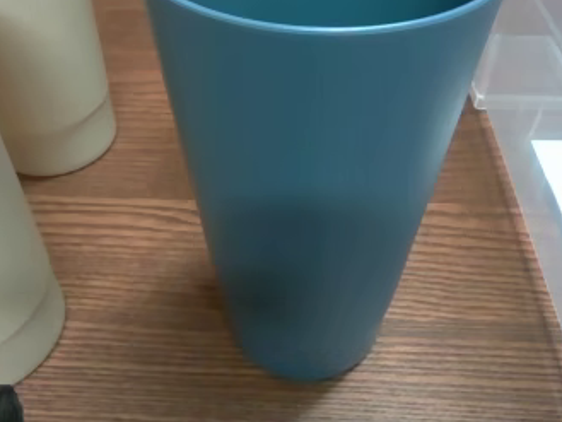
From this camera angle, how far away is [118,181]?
1.028 ft

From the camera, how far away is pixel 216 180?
0.494 ft

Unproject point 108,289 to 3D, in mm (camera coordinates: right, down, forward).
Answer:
(-82, 37, 265)

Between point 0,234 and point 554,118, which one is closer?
point 0,234

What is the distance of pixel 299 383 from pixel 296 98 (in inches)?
5.86

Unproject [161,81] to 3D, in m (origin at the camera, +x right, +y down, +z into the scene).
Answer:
(-0.080, -0.087, 0.378)

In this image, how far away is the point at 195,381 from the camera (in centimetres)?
23.2

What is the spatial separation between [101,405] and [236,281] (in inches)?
3.49

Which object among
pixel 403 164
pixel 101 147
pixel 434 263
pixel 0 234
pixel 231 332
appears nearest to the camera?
pixel 403 164

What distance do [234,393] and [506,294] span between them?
0.134 metres

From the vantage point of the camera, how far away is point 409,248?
7.13 inches

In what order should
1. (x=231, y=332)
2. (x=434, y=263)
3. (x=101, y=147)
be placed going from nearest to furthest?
(x=231, y=332), (x=434, y=263), (x=101, y=147)

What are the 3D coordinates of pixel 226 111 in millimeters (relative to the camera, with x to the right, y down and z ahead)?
(-12, -22, 126)

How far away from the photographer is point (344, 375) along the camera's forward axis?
233 millimetres

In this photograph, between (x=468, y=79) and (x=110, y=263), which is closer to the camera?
(x=468, y=79)

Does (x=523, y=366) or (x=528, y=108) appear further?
(x=528, y=108)

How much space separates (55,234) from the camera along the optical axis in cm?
28.8

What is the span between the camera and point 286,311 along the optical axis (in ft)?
0.614

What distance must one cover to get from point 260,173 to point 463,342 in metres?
0.151

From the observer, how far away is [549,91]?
24.2cm

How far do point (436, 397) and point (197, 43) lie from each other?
17.6 centimetres

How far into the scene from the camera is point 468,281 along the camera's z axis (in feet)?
0.864

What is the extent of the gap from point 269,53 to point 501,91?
0.248 m
